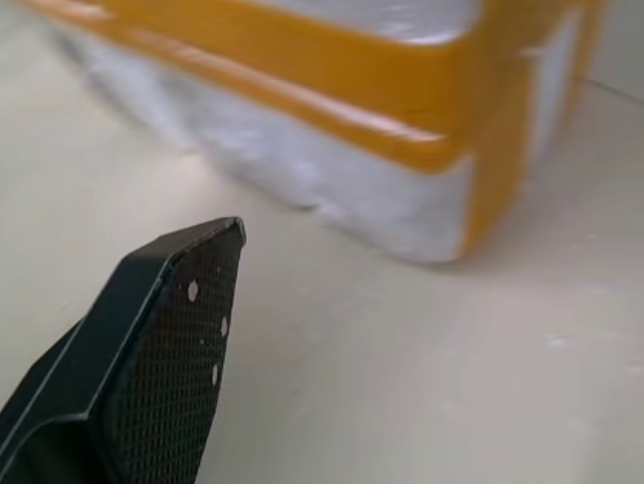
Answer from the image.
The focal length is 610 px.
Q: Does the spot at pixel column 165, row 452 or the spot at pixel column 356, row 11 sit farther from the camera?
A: the spot at pixel column 356, row 11
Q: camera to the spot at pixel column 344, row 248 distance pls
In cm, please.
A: 29.1 centimeters
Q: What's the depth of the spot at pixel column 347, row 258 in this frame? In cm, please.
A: 28.8 centimeters
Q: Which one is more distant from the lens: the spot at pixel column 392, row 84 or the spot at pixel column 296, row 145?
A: the spot at pixel column 296, row 145
